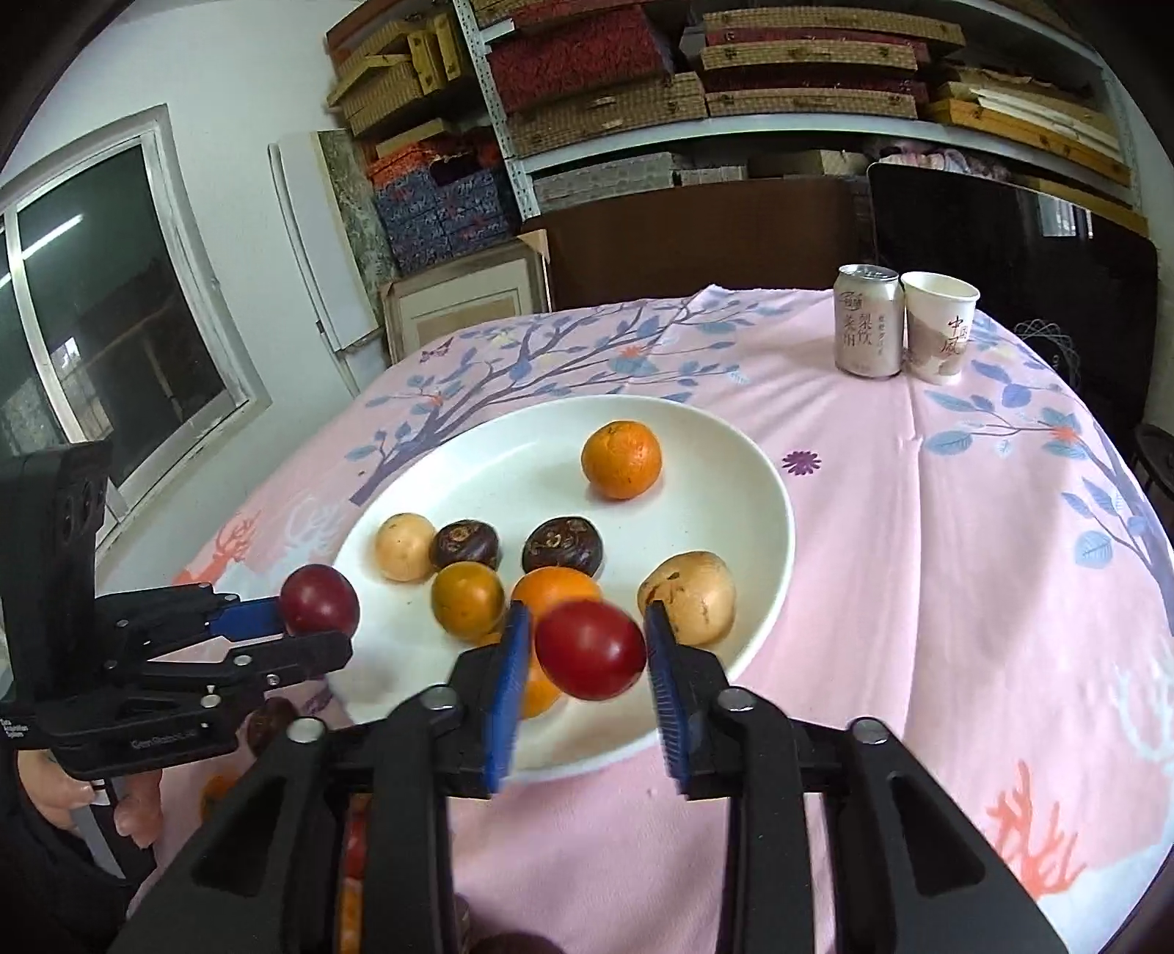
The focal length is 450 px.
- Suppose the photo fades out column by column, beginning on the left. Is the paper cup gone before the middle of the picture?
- no
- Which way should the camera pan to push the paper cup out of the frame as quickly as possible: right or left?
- left
